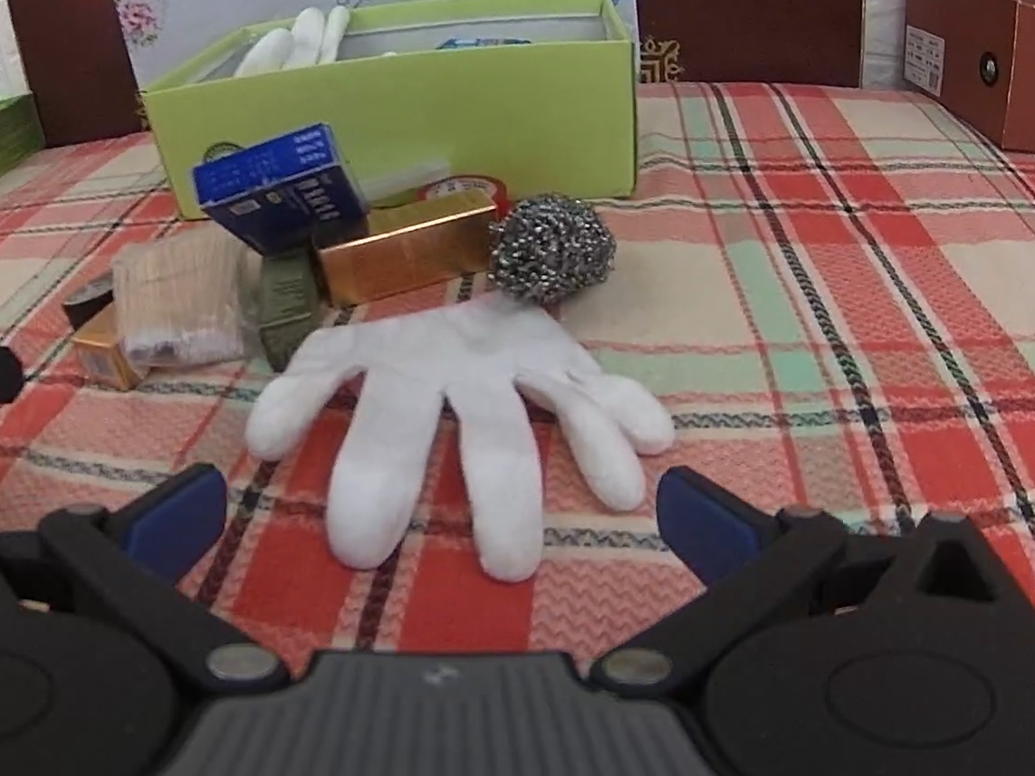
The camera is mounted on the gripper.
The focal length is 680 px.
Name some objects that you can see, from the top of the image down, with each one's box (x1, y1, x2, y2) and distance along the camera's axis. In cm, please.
- blue small box: [193, 124, 368, 255]; 24.6 cm
- gold box: [317, 189, 495, 306]; 28.9 cm
- clear pack of toothpicks: [112, 224, 259, 369]; 27.6 cm
- dark green small box: [259, 250, 321, 372]; 26.1 cm
- white glove: [246, 294, 675, 581]; 22.6 cm
- gold box: [72, 303, 143, 390]; 25.9 cm

